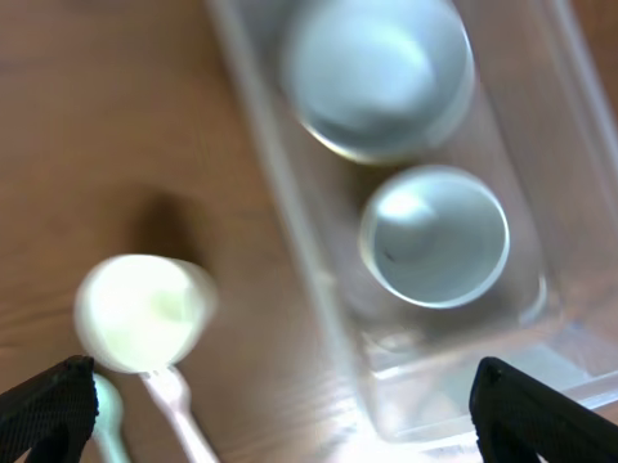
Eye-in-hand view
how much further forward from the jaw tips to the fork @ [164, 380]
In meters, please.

0.198 m

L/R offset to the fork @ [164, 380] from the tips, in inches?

Left by 3.9 in

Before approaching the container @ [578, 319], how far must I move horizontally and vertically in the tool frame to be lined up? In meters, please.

Right by 0.239 m / down by 0.134 m

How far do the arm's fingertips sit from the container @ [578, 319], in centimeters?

33.5 cm

